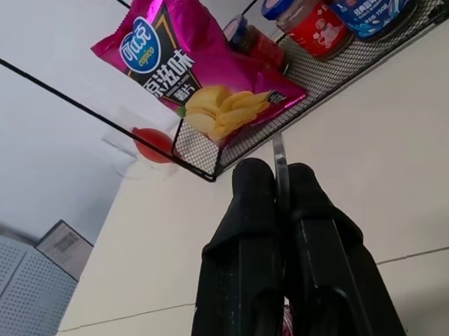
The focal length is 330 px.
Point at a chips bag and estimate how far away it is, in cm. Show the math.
Position in the image: (168, 44)
Opposite edges: (133, 2), (249, 123)
Apparent size = √((249 - 133)² + (123 - 2)²) = 168 px
Actual size ≈ 16.6 cm
Distance = focal length · actual size / apparent size = 330 · 16.6 / 168 = 32.6 cm
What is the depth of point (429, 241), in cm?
17.3
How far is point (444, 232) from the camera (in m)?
0.169
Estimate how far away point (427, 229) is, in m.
0.177
